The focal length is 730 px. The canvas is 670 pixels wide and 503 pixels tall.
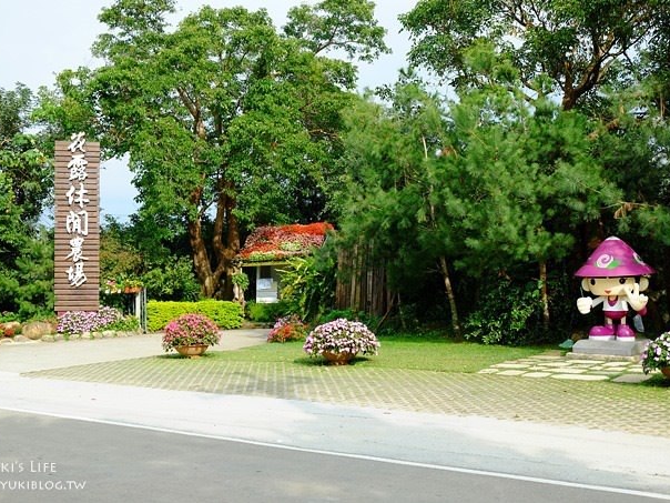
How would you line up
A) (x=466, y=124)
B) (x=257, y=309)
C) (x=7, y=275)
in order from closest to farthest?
1. (x=466, y=124)
2. (x=7, y=275)
3. (x=257, y=309)

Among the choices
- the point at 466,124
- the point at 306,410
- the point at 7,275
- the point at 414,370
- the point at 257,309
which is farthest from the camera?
the point at 257,309

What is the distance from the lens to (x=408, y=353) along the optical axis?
46.2ft

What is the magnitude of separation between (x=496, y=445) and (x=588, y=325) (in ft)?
33.4

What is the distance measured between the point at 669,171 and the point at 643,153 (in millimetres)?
667

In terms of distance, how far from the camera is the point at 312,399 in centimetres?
920

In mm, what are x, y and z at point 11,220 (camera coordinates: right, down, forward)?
(-9228, -886, 21037)

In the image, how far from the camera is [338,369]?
12.0m

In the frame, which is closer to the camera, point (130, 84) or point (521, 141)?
point (521, 141)

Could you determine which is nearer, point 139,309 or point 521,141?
point 521,141

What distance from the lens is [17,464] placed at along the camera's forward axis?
587 centimetres

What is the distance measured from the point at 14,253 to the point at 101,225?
5037 mm

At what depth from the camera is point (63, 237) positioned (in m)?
20.5

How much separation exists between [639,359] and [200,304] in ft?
47.3

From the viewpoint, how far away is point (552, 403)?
8520 millimetres

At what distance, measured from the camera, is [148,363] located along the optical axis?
13.4 metres

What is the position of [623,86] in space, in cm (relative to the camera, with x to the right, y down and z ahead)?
(650, -372, 1643)

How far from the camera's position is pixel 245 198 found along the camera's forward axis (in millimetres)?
24627

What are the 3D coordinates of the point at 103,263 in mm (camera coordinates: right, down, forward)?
(-7024, 371, 22357)

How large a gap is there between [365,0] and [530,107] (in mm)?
14849

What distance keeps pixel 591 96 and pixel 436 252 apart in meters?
7.24

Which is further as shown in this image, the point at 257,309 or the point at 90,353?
the point at 257,309

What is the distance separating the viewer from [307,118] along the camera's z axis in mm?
28075
